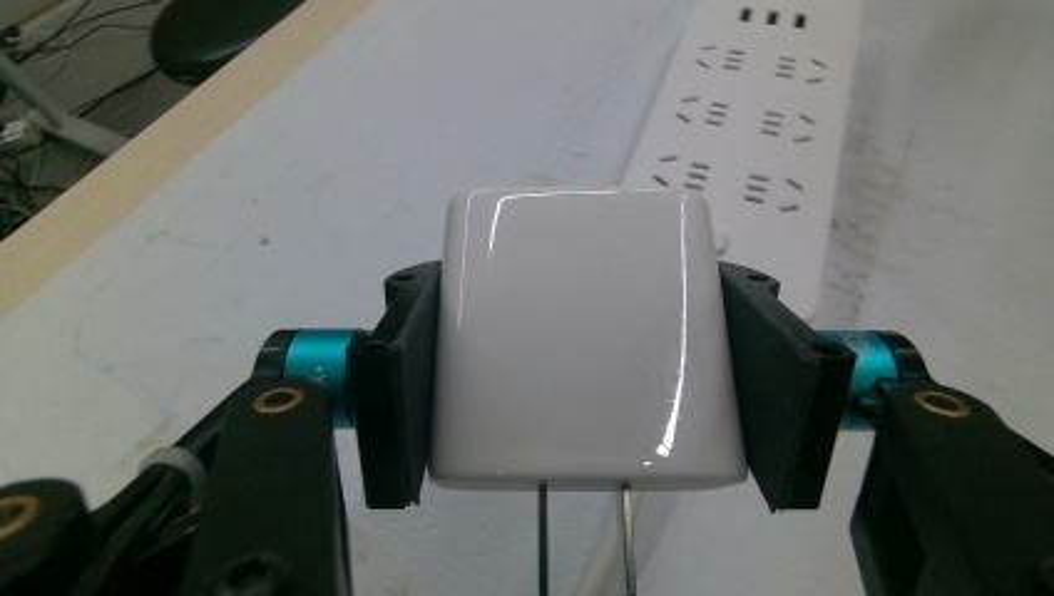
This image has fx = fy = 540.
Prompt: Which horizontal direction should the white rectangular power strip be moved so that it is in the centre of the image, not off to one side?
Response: left

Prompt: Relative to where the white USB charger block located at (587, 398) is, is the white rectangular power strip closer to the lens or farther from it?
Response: farther

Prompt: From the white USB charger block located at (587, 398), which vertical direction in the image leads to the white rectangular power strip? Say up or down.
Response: up

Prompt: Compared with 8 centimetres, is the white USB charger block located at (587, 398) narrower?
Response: yes

